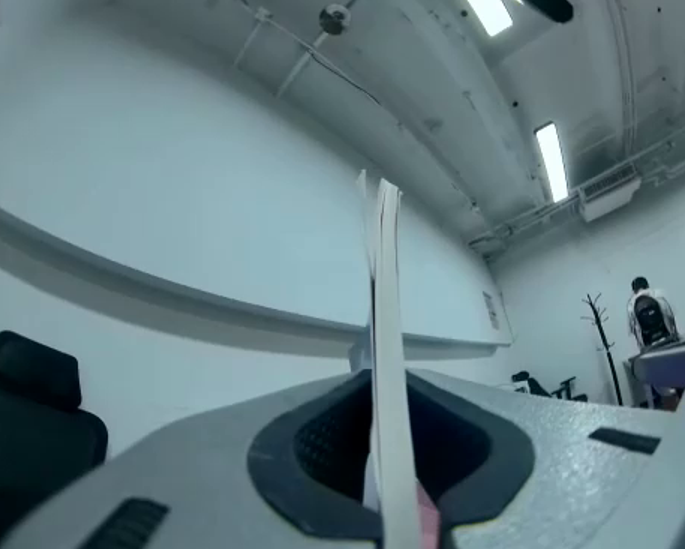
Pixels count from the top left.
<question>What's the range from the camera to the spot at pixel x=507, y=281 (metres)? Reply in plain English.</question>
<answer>The depth is 3.44 m.</answer>
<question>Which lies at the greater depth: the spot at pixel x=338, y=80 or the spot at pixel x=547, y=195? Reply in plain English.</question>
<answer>The spot at pixel x=547, y=195 sits farther back.</answer>
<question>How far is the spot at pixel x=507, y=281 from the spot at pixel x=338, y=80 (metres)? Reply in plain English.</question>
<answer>Close to 3.99 m.</answer>
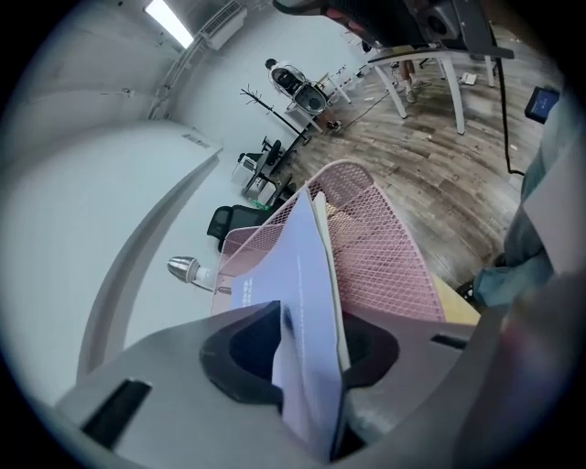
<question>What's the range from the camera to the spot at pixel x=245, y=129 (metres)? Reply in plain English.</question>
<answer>The depth is 2.86 m.</answer>
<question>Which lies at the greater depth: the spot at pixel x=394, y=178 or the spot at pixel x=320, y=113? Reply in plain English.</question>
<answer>The spot at pixel x=320, y=113 sits farther back.</answer>
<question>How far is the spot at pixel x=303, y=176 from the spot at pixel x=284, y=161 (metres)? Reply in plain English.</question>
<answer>Close to 1.42 m.</answer>
